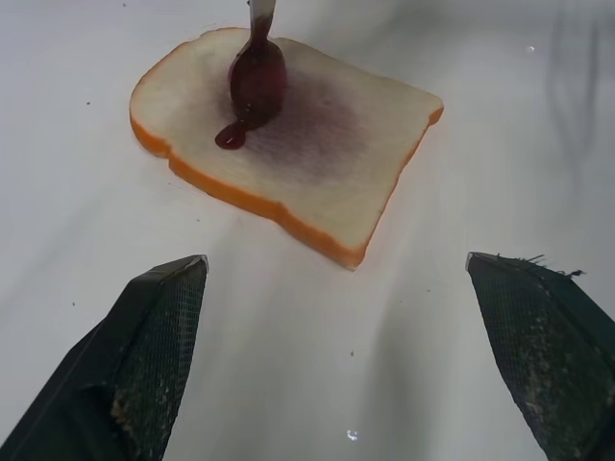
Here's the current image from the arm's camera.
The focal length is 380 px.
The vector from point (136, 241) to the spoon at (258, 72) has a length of nine centimetres.
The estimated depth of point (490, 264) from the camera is nine centimetres.
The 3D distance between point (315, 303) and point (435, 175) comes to nine centimetres.
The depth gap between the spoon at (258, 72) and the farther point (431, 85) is five centimetres.
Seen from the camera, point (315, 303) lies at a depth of fifteen centimetres.
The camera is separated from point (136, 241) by fifteen centimetres.
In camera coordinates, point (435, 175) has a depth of eighteen centimetres.
